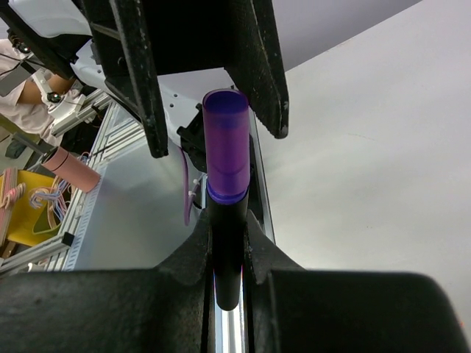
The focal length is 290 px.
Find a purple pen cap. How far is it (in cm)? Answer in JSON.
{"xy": [226, 120], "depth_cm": 8.7}
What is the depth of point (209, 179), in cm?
10.4
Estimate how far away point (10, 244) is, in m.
1.42
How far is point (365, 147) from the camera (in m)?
0.43
